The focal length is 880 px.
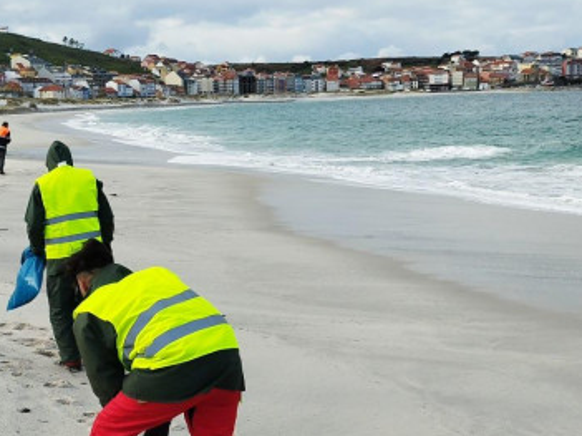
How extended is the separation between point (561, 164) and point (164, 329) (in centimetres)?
2341

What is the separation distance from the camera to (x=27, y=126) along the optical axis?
2099 inches

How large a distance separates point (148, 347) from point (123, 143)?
33773 mm

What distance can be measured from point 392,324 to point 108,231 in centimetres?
269

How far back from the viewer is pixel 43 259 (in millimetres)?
5763

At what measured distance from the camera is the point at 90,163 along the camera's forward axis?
24337mm

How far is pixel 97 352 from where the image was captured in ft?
10.2

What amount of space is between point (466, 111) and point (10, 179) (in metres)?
64.2

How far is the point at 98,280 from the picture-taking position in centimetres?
328

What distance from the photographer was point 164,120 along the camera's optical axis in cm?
7375

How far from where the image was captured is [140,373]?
301 centimetres

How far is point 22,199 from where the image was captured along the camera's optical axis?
15.2 m

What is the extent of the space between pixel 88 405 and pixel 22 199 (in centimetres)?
1093

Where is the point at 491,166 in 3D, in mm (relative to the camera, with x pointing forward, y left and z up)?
(24765, -5356, 1377)

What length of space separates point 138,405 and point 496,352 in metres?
4.18

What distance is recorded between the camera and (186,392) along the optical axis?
9.90 ft

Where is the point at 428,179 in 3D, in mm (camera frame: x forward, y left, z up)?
(20476, -3053, 851)

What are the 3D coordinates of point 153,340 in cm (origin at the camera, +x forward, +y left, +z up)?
(298, 48, -42)
